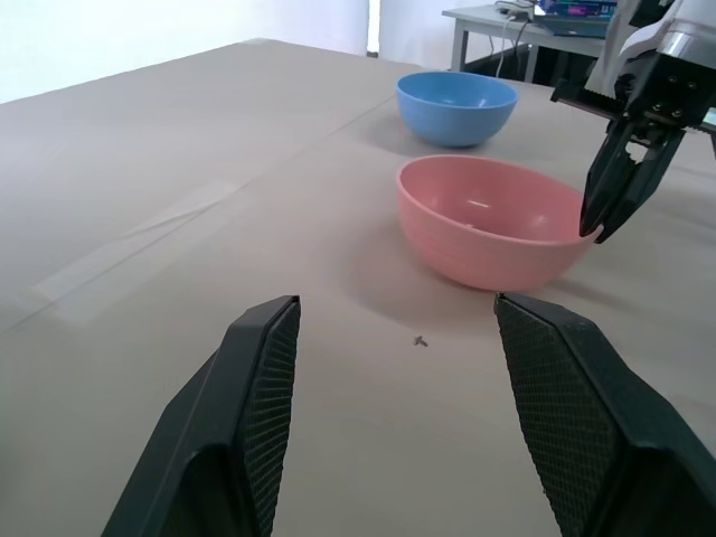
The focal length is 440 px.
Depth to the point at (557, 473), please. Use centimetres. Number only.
7.3
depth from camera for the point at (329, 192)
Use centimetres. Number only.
41.2
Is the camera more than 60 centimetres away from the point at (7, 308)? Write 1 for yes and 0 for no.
0
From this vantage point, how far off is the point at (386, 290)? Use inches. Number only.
11.8
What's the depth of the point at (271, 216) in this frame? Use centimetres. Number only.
37.9
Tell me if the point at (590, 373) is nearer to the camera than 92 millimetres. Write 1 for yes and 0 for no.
1
